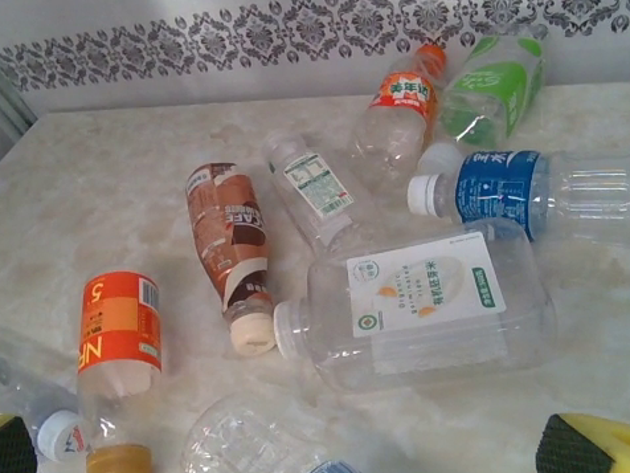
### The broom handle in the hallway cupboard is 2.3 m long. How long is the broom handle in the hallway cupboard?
2.3 m

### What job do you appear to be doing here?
Probably picking up or sorting bottles

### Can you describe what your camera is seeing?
Several empty plastic bottles, most of them clear and some with colourful labels, are lying on a pale marbled surface in front of a wall with a dark patterned border.

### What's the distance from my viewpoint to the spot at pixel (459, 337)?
0.293 metres or so.

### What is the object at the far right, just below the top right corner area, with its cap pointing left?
It is a clear plastic bottle with a blue label and a white cap.

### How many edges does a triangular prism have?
A triangular prism has nine edges.

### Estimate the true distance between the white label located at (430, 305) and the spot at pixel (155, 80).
Best guess: 0.493 metres.

